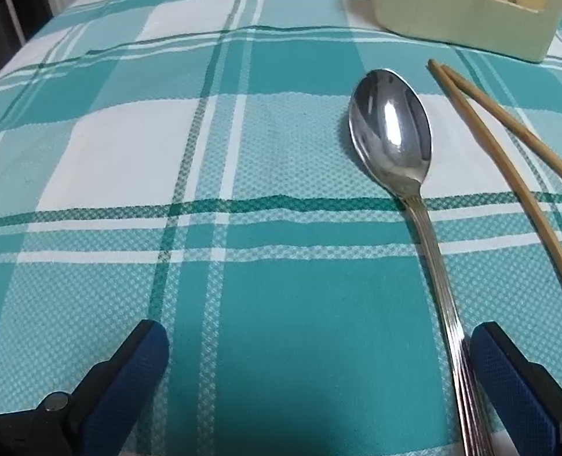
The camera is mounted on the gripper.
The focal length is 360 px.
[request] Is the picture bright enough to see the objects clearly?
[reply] Yes, it's well lit
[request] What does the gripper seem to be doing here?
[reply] It seems to be reaching toward the spoon's handle, perhaps to pick it up.
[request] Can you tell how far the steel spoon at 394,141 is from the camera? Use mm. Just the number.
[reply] 143
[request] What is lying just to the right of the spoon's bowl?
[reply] A pair of thin wooden sticks, like chopsticks
